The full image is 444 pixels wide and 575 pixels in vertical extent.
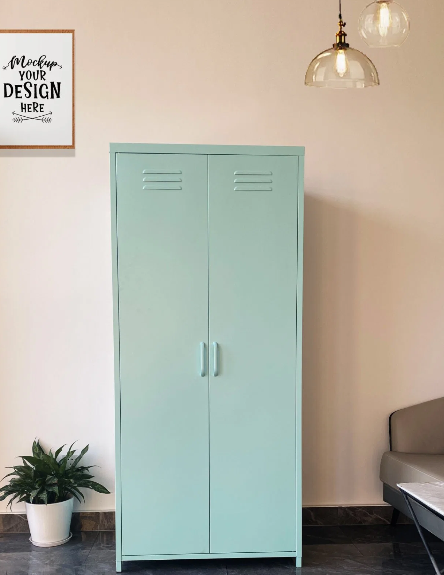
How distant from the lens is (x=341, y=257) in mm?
3834

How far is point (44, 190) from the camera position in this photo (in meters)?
3.71

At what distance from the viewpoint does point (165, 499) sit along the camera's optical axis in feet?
10.4

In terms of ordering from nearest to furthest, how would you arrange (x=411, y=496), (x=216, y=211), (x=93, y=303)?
(x=411, y=496) < (x=216, y=211) < (x=93, y=303)

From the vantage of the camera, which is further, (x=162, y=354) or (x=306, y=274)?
(x=306, y=274)

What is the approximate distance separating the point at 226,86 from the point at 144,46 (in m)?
0.56

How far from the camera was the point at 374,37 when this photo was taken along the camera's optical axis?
213 cm

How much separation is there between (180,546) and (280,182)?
1988mm

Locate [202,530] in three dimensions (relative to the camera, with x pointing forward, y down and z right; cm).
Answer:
(319, 128, -10)

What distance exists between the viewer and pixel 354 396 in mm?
3847

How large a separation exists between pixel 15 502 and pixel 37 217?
177cm

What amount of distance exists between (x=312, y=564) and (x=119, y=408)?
135 cm

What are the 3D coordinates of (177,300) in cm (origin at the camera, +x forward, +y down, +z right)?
(318, 7, -23)

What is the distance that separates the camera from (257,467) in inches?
126

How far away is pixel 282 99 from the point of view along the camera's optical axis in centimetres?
378

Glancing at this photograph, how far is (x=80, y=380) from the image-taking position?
374 centimetres

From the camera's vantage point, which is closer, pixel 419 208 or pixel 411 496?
pixel 411 496

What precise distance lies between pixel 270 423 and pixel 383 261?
1342mm

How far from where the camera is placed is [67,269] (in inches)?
147

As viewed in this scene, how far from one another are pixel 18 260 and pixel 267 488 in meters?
2.00

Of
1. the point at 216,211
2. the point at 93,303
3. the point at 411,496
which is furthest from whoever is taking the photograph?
the point at 93,303

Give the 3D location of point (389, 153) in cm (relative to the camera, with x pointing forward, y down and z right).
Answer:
(384, -85, 106)

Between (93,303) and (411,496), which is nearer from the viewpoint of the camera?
(411,496)
